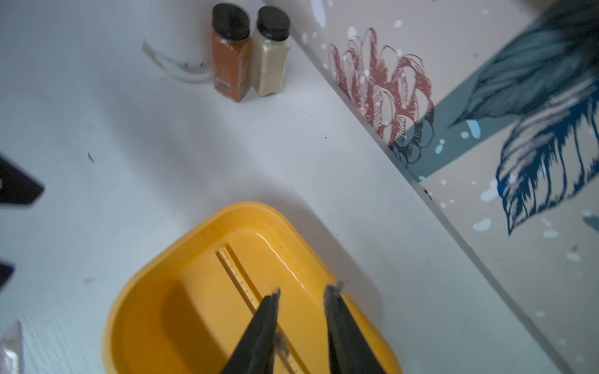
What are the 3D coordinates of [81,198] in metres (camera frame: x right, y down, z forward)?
(-0.237, 0.014, 0.228)

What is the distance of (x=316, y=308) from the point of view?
0.250 meters

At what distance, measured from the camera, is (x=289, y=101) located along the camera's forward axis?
355mm

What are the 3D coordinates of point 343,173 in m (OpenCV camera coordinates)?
(0.069, -0.017, 0.334)

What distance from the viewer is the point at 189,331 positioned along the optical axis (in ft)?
0.689

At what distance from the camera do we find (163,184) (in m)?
0.256

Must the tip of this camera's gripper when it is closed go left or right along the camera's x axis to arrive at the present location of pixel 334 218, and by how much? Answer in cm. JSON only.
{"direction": "right", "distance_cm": 5.0}

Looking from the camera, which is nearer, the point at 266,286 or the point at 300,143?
the point at 266,286

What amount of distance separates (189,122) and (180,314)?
220 mm

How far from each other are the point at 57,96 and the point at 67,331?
252 millimetres

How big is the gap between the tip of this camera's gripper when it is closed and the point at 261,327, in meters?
0.026

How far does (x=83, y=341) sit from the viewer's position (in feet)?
0.626

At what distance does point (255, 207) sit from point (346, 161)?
0.617 feet

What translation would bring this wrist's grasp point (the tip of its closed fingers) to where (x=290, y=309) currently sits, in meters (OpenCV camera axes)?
(-0.011, 0.083, 0.147)

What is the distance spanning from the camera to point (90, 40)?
29.5cm

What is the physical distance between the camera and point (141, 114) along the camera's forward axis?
0.913ft

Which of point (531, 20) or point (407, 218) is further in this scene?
point (407, 218)

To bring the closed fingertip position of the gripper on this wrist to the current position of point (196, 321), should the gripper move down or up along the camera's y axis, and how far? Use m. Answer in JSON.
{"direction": "down", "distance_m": 0.080}

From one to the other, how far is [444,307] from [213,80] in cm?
44.8

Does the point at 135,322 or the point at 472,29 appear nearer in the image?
the point at 135,322

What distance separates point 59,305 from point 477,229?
570 mm

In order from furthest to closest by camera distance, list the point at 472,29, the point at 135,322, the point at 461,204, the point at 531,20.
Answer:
the point at 461,204 > the point at 472,29 > the point at 531,20 > the point at 135,322

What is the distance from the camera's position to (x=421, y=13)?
0.961ft

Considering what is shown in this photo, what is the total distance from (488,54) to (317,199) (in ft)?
0.913

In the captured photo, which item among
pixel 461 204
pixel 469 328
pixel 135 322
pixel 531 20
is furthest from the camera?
pixel 461 204

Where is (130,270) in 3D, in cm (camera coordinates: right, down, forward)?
(-17.6, 8.2, 21.8)

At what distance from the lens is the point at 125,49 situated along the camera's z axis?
30.5 centimetres
